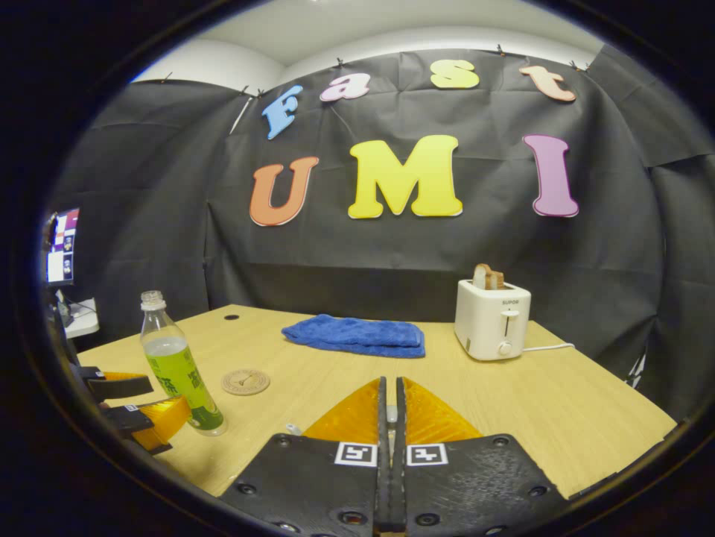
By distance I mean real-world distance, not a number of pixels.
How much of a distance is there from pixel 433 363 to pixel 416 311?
0.27 metres

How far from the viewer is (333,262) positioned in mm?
763

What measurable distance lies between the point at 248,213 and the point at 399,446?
1.04 metres

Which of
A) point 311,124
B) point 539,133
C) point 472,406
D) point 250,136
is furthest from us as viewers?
point 250,136

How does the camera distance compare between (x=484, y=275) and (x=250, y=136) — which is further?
(x=250, y=136)

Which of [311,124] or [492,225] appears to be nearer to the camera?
[492,225]

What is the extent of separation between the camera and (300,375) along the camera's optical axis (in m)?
0.40

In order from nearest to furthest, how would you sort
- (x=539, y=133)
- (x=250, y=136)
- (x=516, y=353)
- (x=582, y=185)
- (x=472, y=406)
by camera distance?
1. (x=472, y=406)
2. (x=516, y=353)
3. (x=582, y=185)
4. (x=539, y=133)
5. (x=250, y=136)

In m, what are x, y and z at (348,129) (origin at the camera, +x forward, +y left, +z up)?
(0.751, 0.057, 0.593)

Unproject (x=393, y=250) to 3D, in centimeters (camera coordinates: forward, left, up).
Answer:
(69.4, -10.6, 6.2)

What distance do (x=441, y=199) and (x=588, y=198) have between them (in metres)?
0.48

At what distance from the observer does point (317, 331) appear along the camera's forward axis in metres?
0.59

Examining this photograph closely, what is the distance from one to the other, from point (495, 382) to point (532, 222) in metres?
0.49

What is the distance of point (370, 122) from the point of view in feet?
2.35

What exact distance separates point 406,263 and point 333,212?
0.31m

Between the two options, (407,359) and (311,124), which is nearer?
(407,359)

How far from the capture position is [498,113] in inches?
20.49

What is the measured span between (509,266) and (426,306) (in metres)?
0.28

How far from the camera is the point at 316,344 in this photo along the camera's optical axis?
1.757 feet

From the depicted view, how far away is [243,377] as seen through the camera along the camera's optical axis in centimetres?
36.6

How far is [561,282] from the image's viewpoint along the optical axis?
1.628ft

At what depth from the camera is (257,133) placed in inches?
36.71

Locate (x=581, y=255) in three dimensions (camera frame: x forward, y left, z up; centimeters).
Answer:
(45.2, -63.8, 5.1)
